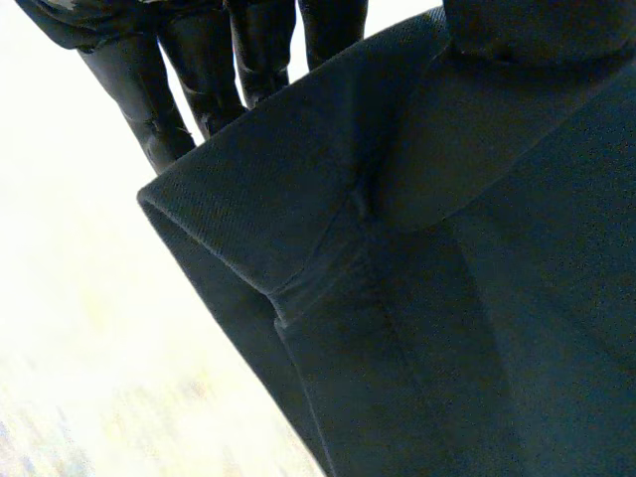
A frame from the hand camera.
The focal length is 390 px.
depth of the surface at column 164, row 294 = 62.5 centimeters
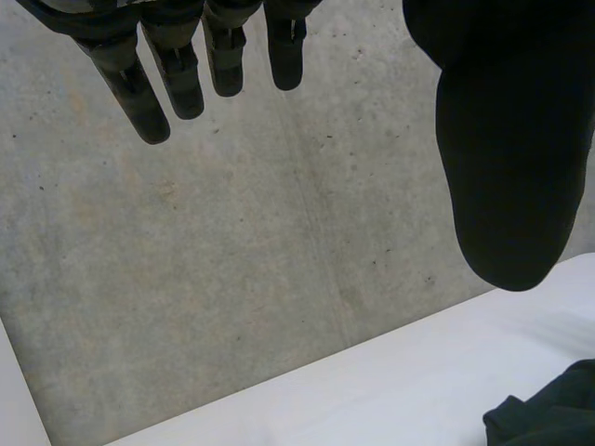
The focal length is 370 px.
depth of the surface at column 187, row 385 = 68.1 centimeters
